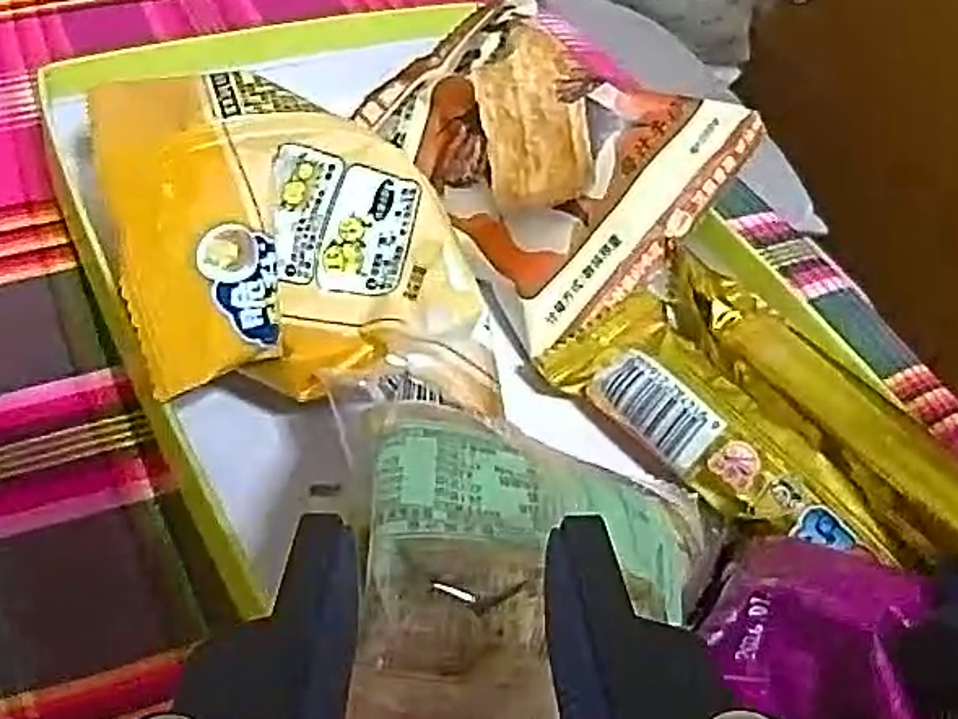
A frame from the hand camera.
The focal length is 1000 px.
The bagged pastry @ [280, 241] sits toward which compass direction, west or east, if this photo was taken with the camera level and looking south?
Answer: east
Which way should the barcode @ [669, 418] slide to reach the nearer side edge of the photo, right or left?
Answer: right
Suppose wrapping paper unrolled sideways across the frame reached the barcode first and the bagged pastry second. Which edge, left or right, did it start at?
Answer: right
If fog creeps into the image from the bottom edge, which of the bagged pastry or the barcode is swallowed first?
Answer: the barcode
